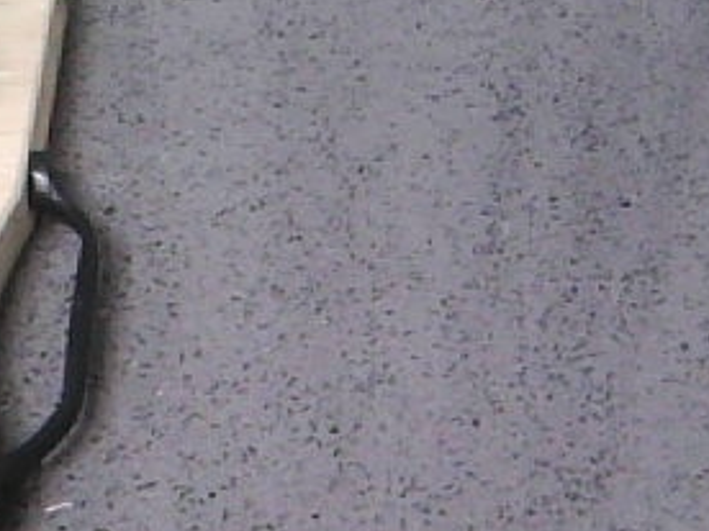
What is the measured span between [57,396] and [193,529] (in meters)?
0.052

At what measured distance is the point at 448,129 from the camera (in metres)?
0.376

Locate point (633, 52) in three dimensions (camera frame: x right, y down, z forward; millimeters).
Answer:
(89, -68, 395)

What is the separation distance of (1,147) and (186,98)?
0.061 metres

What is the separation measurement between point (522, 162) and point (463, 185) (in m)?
0.020

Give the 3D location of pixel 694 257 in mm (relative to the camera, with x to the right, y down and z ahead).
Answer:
(93, -2, 344)

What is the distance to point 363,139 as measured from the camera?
375mm

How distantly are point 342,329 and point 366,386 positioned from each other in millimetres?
19

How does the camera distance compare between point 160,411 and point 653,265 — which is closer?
point 160,411

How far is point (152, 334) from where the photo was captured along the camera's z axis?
1.095 feet

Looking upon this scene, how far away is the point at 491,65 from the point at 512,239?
0.071 metres

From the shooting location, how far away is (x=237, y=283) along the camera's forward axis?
34.4 centimetres

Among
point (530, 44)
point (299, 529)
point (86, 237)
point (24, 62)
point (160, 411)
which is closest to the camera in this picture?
point (299, 529)

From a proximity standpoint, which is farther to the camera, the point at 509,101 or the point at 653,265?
the point at 509,101

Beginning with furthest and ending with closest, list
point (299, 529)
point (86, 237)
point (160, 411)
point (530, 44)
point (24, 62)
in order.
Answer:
point (530, 44) > point (24, 62) > point (86, 237) > point (160, 411) > point (299, 529)

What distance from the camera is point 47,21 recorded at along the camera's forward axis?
0.385 metres

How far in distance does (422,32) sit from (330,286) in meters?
0.106

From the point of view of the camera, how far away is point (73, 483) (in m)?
0.308

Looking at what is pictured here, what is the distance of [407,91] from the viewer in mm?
387

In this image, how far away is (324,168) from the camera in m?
0.368

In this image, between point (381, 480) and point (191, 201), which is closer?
point (381, 480)

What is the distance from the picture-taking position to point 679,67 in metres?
0.390

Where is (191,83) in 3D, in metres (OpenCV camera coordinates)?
(-0.051, -0.057, 0.392)
